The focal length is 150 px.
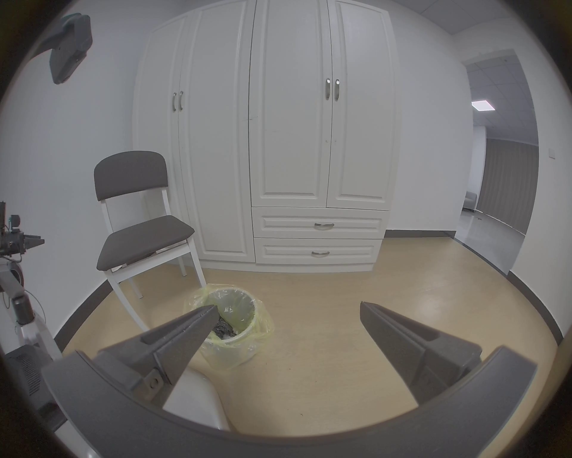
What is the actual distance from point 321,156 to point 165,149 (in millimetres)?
864

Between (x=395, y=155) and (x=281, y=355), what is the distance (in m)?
1.102

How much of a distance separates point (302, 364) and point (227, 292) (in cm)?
40.0

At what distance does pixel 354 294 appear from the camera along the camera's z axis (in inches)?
32.06

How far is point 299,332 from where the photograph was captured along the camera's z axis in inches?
23.97

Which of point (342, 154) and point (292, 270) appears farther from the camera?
point (292, 270)

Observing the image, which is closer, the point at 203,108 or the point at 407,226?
the point at 203,108

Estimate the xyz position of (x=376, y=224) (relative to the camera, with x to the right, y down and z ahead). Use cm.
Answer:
(53.9, -2.9, 84.0)

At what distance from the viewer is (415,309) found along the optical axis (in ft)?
2.138

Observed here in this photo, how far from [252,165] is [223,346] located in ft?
2.430

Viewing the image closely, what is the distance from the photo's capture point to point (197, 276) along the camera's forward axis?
0.628 m

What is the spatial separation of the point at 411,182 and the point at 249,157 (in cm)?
152.1

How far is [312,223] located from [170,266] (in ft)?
3.554

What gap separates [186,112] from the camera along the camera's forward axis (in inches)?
23.62

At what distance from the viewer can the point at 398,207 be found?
52.75 inches

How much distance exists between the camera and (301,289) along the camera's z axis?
86.7cm

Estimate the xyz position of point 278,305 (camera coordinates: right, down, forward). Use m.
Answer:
(-0.039, 0.396, 0.757)

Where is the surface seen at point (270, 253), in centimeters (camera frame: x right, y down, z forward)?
(-9.4, 14.6, 92.7)

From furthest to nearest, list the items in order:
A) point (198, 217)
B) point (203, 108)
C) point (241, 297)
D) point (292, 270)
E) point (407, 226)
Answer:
point (407, 226) > point (292, 270) > point (198, 217) > point (203, 108) > point (241, 297)

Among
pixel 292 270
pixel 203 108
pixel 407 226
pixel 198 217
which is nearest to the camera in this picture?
pixel 203 108

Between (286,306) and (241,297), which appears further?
(286,306)

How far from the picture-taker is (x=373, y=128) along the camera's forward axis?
0.632m

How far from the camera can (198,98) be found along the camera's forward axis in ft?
1.884
